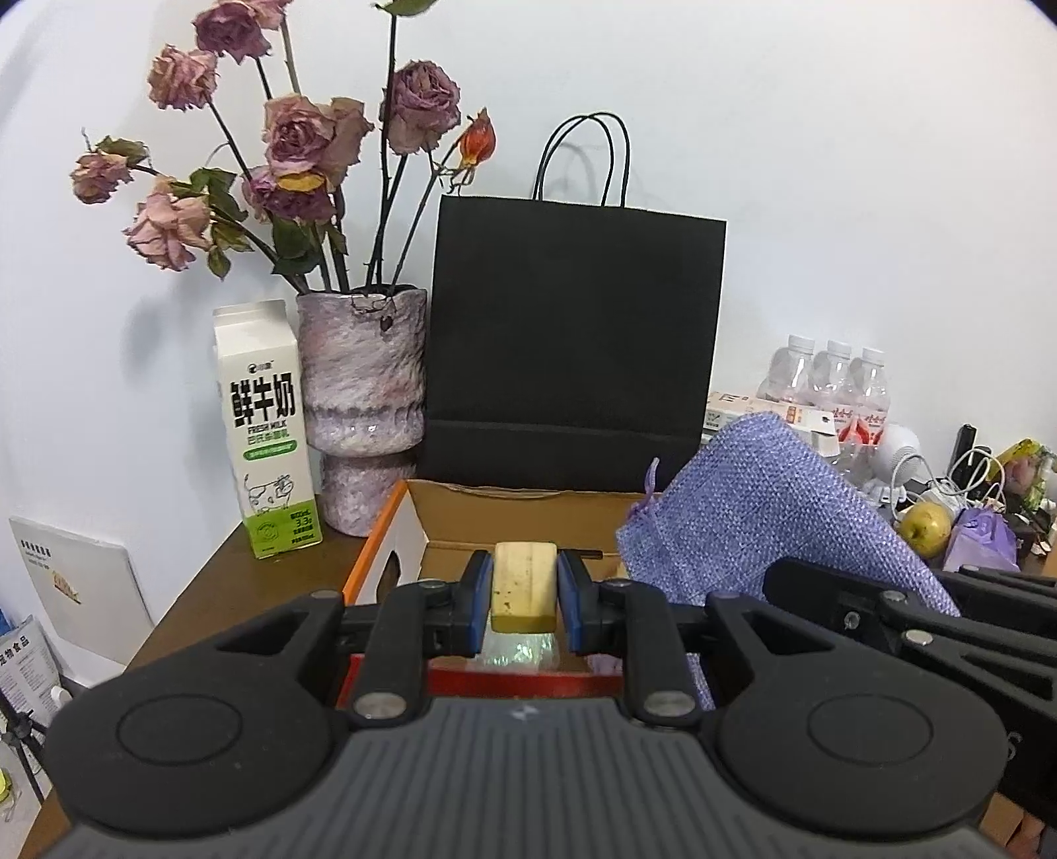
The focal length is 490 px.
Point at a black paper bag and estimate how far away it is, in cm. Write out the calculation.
Location: (574, 336)
Endpoints: (559, 490), (583, 205)
Span in the image = sqrt((583 - 559)**2 + (490 - 205)**2) = 286 px
Real span ~ 25.8 cm
Depth = focal length * real span / span in the image = 490 * 25.8 / 286 = 44.2 cm
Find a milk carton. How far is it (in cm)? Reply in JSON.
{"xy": [267, 429], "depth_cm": 39.1}
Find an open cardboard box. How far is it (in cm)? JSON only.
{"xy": [528, 512], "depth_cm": 45.7}
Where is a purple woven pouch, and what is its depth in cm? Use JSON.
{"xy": [760, 522], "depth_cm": 15.1}
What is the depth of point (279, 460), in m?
0.406
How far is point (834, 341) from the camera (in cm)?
50.8
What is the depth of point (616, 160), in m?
0.464
